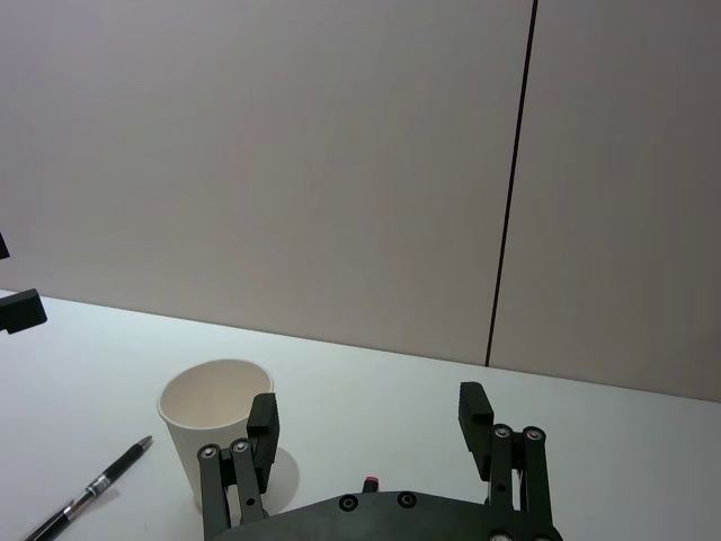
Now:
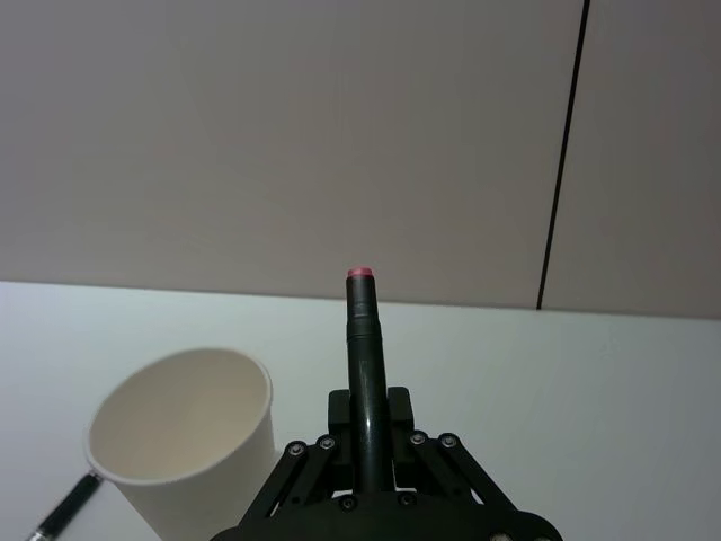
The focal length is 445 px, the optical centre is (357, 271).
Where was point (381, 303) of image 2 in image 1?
[365, 349]
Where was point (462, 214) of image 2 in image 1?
[429, 287]
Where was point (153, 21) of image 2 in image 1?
[223, 134]
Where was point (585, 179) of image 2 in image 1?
[517, 270]
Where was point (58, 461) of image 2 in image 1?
[113, 435]
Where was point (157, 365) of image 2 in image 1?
[201, 366]
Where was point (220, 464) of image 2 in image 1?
[237, 424]
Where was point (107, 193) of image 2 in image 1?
[168, 243]
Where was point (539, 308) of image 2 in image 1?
[486, 365]
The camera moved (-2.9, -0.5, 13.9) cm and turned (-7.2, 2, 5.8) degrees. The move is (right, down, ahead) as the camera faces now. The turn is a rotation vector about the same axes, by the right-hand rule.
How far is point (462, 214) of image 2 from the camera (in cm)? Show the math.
Same point in image 1: (429, 287)
Lens distortion: small
Without the rotation = (429, 287) rotated by (7.2, -2, -5.8) degrees = (412, 225)
Shift in x = 412 - 462 = -50 px
Pixels from centre = 412 - 357 = 55 px
Depth = (focal length × move right - pixels from centre × move ahead) / shift = (445 × (-2.9) - 55 × 13.9) / (-50) = (-1290.5 - 764.5) / (-50) = -2055 / (-50) = 41.1 cm
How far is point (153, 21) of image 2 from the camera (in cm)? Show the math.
Same point in image 1: (223, 134)
Lens distortion: small
Without the rotation = (223, 134) rotated by (7.2, -2, -5.8) degrees = (182, 84)
Shift in y = 84 - 21 = 63 px
Pixels from centre = 84 - 271 = -187 px
Depth = (focal length × move down - pixels from centre × move ahead) / shift = (445 × (-0.5) - (-187) × 13.9) / 63 = (-222.5 - (-2599.3)) / 63 = 2376.8 / 63 = 37.7 cm
